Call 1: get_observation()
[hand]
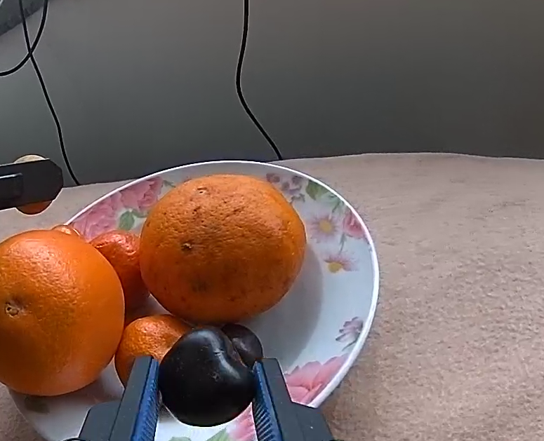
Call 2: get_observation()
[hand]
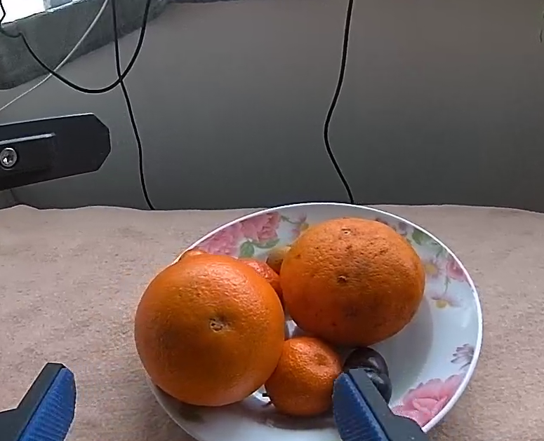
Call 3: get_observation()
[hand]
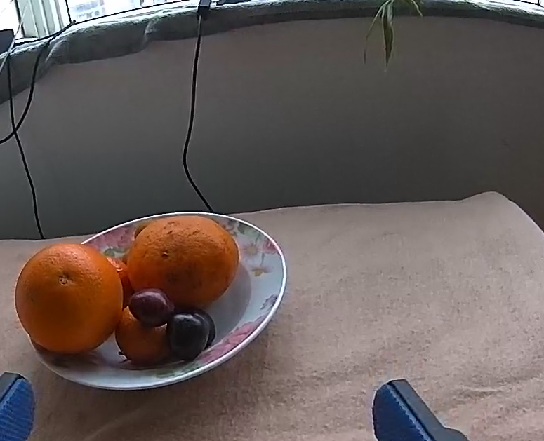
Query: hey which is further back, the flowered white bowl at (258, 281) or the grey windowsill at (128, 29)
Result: The grey windowsill.
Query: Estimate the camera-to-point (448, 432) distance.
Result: 8.2 cm.
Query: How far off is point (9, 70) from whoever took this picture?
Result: 45.0 cm.
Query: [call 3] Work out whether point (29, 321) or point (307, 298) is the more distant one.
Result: Point (307, 298).
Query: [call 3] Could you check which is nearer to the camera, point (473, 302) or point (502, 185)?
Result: Point (473, 302).
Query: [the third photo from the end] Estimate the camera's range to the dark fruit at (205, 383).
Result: 10.3 cm.
